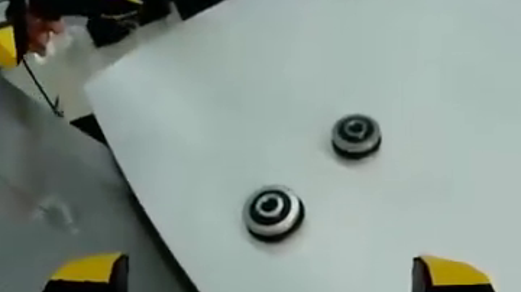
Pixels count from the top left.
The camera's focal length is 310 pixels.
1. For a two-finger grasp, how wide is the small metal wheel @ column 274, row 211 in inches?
1.6 inches
